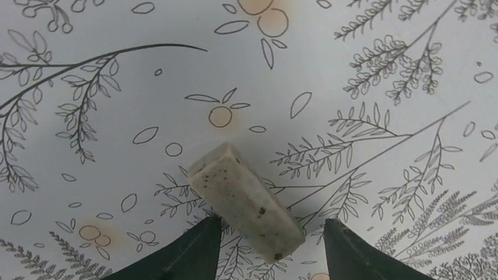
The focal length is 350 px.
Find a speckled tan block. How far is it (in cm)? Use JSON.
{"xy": [246, 199], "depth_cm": 13.2}
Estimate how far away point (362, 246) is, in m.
0.107
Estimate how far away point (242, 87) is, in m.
0.122
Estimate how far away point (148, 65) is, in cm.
11.5
